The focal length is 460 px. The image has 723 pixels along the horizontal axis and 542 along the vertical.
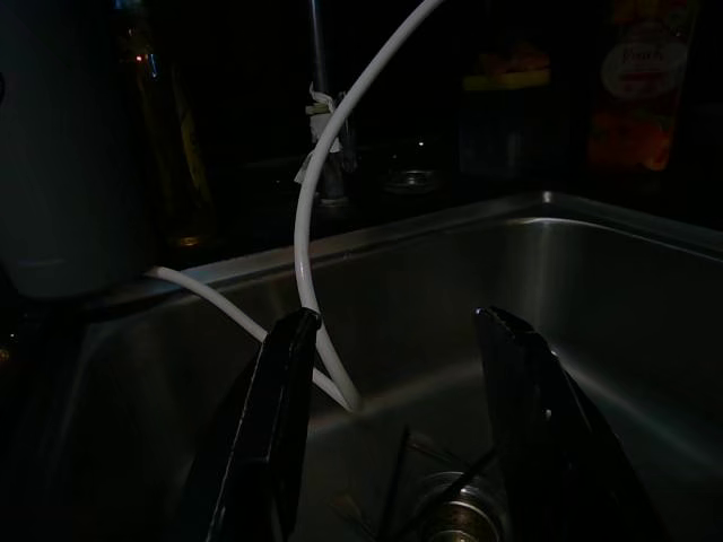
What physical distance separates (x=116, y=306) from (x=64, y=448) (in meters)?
0.149

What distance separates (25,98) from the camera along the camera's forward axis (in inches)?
11.30

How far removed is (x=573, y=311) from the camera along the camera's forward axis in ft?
1.694

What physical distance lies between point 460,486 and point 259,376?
16.02 inches

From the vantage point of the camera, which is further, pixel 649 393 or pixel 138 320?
pixel 649 393

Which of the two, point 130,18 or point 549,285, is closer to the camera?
point 130,18

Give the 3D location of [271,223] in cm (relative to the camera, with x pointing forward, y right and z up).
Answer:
(46.5, -9.4, 4.9)

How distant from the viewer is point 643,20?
46.3 cm

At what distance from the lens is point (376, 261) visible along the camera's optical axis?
452 millimetres

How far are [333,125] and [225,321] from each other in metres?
0.194

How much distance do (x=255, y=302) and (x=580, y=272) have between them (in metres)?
0.343

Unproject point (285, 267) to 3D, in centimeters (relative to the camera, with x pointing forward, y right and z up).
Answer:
(42.7, -7.4, 0.5)

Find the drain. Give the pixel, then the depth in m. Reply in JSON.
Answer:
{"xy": [452, 524], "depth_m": 0.398}

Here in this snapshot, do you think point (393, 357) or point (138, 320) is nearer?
point (138, 320)

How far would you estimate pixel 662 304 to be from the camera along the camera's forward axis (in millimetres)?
430

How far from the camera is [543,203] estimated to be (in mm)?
532

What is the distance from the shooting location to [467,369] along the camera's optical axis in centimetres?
53.2

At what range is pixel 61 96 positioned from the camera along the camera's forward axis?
30.0cm
